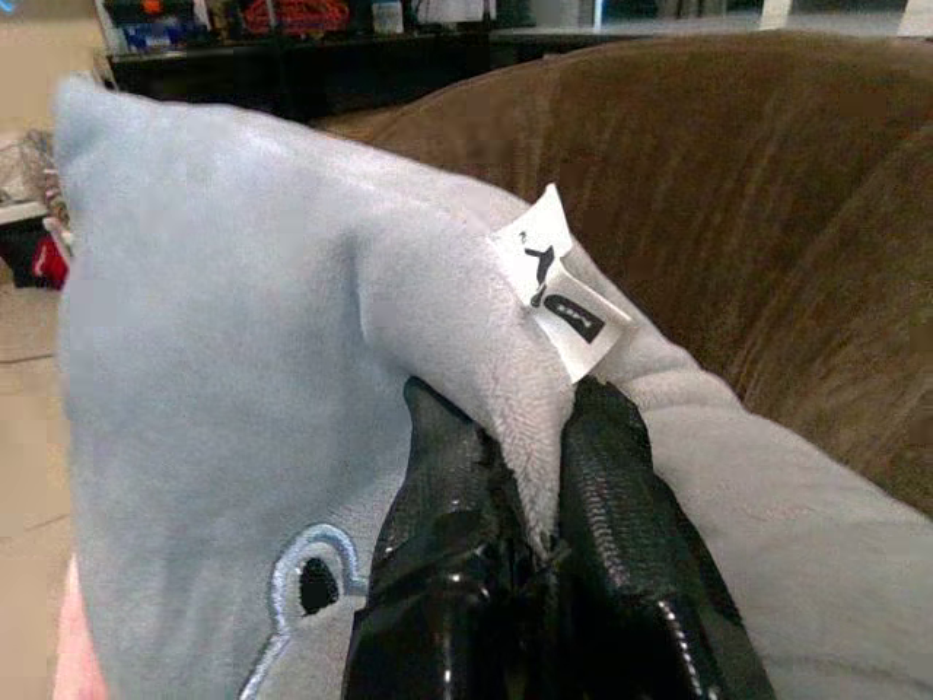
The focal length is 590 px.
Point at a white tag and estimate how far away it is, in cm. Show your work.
Pixel: (580, 321)
Edge pixels: (521, 216), (603, 356)
Apparent size = √((603 − 521)² + (356 − 216)²) = 162 px
True size ≈ 2.4 cm
Depth = focal length × true size ÷ apparent size = 590 × 2.4 ÷ 162 = 8.7 cm
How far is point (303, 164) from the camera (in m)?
0.114
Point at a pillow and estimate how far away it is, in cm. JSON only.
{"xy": [273, 269], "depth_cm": 10.8}
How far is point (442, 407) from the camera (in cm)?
7.6
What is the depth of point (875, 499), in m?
0.095
